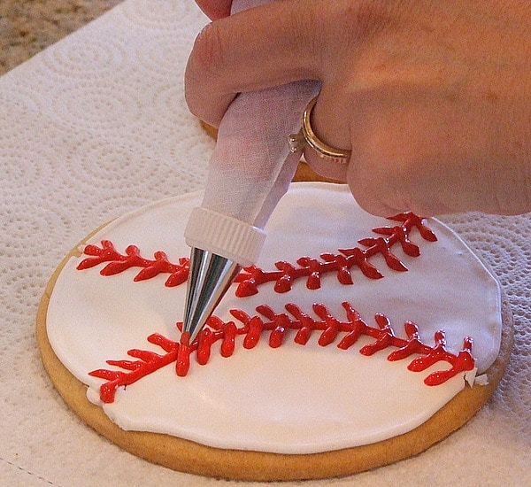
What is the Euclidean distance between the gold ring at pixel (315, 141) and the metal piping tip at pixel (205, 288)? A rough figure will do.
58 millimeters
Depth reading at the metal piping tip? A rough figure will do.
354 millimeters
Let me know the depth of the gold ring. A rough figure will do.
332 millimeters
